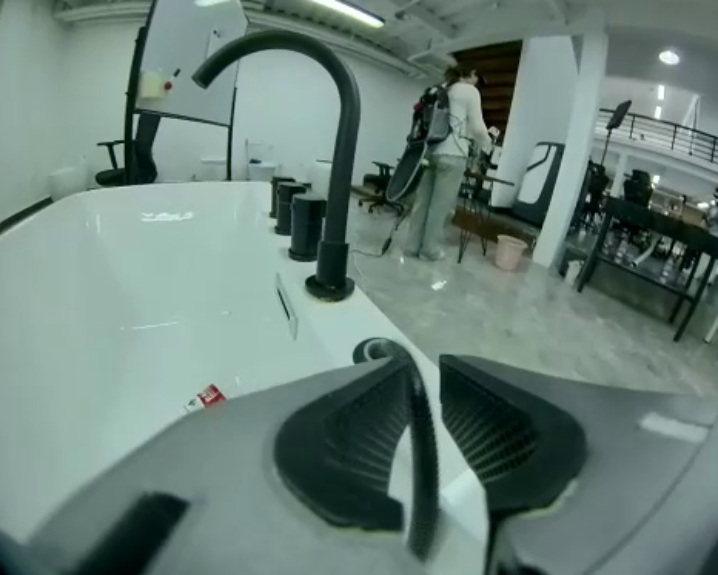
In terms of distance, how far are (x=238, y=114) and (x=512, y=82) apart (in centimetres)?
416.4

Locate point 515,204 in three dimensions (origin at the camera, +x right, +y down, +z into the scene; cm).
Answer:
(198.1, -104.2, 240.8)

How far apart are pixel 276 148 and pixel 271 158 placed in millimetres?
252

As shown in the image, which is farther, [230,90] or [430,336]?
[230,90]

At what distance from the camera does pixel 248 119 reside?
2924mm

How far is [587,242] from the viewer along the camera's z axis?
162.8 cm

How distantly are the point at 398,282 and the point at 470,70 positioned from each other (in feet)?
5.268

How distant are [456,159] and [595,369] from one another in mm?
1496

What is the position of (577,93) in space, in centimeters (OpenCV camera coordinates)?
(193.7, -178.2, 106.8)

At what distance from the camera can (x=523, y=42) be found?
4.525ft

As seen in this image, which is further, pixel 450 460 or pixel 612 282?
pixel 612 282

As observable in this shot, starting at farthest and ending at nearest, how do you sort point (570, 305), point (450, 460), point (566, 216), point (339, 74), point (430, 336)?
point (566, 216) > point (570, 305) > point (430, 336) > point (339, 74) > point (450, 460)

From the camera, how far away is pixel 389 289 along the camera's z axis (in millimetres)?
1352

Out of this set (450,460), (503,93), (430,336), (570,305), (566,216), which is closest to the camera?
(450,460)

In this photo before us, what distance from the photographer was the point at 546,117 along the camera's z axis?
72.89 inches

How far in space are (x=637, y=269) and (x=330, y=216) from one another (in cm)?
230.8

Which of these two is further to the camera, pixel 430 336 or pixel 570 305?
pixel 570 305

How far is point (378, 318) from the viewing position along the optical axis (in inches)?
9.26

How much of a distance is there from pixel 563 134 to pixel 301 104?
4069 millimetres

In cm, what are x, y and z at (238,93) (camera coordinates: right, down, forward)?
(-194.0, -266.0, 265.0)

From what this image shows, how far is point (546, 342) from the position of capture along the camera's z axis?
38.49 inches

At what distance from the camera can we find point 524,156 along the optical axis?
210.9cm

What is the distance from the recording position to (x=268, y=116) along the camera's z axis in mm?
3011
